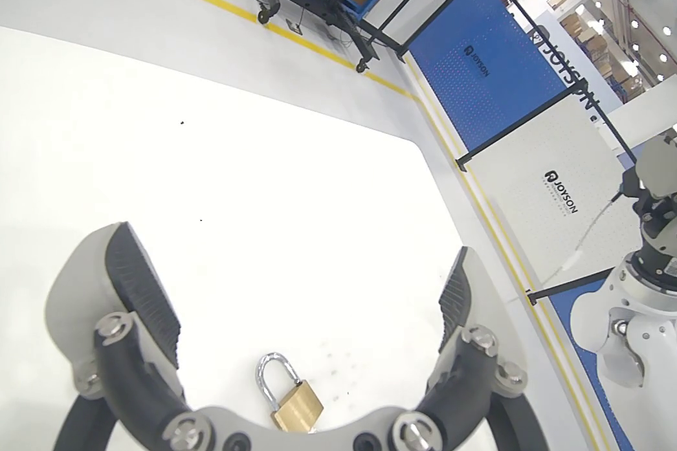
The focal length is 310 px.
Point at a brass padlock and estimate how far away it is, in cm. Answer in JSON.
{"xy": [299, 408], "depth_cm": 27.6}
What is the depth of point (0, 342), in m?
0.18
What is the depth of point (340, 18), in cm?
233.7
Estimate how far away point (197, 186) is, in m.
0.31
